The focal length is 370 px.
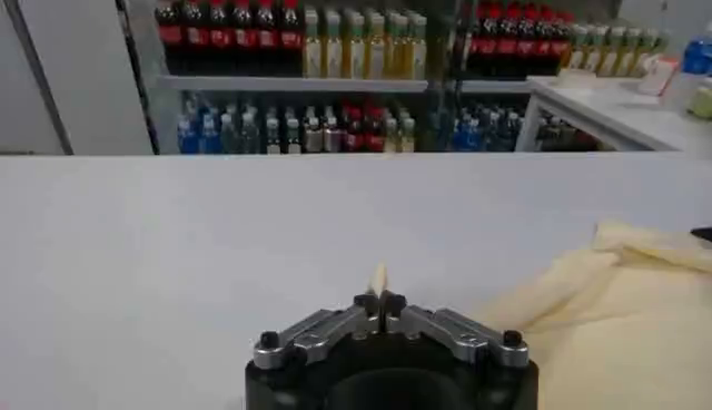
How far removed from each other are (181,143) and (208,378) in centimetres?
116.0

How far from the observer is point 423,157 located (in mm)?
590

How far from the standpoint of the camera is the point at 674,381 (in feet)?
0.906

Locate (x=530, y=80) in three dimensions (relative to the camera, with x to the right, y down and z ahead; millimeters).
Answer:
(549, -409, 1158)

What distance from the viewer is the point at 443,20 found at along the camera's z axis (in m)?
1.166

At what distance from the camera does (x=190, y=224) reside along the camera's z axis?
15.81 inches

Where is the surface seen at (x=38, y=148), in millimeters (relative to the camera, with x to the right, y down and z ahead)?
(-1522, -291, 1739)

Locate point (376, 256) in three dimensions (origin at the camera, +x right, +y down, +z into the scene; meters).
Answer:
(0.020, 0.048, 0.377)

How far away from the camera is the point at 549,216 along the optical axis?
465mm

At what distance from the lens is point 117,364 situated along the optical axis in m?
0.258

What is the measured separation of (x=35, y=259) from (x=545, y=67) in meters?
1.566

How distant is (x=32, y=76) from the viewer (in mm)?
1579

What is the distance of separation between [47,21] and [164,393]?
1.899m

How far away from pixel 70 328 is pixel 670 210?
27.30 inches

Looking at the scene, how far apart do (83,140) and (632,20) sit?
2.580 m

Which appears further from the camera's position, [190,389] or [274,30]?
[274,30]

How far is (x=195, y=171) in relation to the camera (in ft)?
1.651

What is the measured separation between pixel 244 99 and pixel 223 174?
3.242ft

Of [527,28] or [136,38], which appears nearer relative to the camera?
[136,38]

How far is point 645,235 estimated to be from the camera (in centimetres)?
43.8

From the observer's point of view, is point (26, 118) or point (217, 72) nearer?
point (217, 72)

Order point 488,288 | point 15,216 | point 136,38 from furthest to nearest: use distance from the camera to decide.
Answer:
point 136,38
point 15,216
point 488,288

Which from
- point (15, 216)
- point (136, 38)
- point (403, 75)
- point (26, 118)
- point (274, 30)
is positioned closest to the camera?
point (15, 216)
